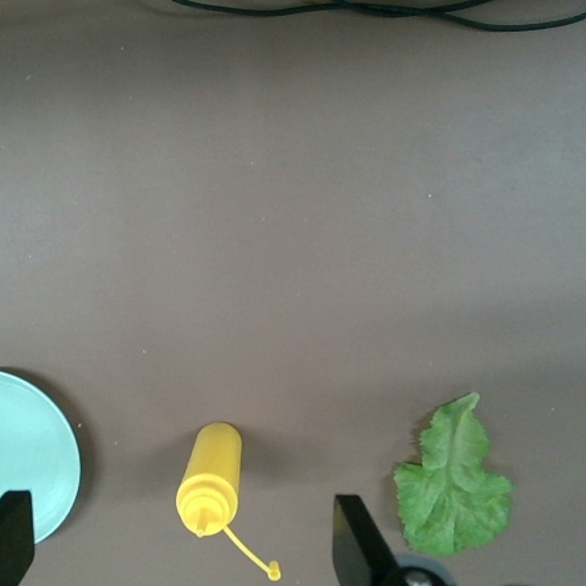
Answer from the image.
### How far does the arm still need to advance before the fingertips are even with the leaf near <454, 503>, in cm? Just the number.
33

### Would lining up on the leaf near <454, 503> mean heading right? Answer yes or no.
yes

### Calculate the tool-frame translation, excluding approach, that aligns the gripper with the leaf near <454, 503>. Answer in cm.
25 right, 16 down

